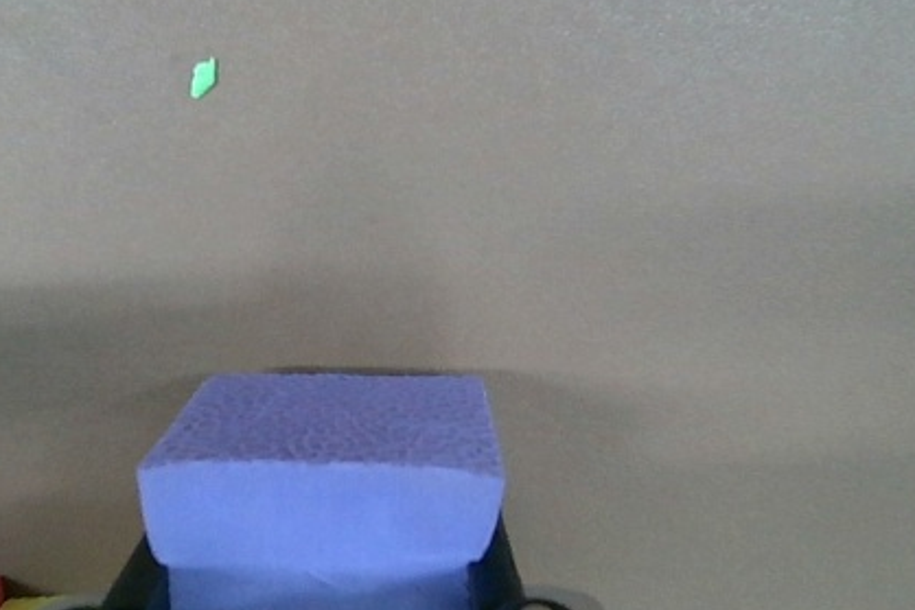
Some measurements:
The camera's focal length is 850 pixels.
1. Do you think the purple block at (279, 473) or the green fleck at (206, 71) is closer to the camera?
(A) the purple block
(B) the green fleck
(A) the purple block
